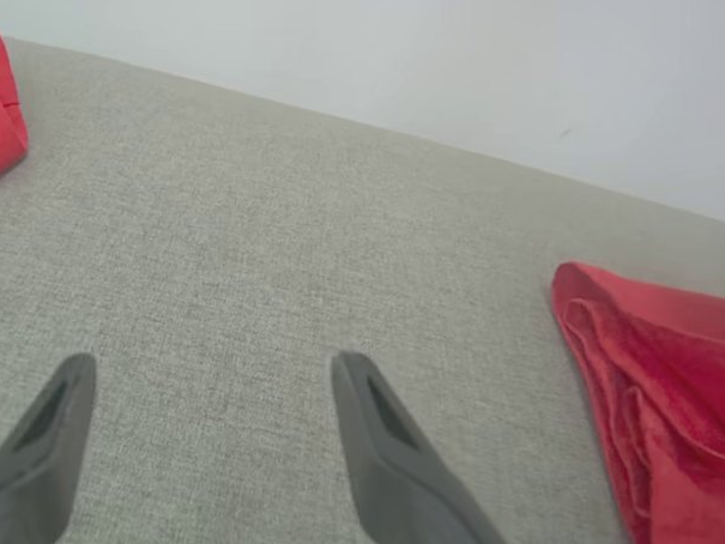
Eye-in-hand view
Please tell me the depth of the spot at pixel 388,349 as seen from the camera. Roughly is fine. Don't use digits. twenty-three centimetres
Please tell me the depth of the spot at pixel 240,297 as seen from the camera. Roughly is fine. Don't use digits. twenty-two centimetres
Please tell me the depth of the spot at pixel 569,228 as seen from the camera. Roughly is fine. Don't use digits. thirty-eight centimetres
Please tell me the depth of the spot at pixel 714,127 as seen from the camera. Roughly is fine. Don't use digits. sixty-eight centimetres
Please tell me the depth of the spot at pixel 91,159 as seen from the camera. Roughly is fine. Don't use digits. twenty-seven centimetres
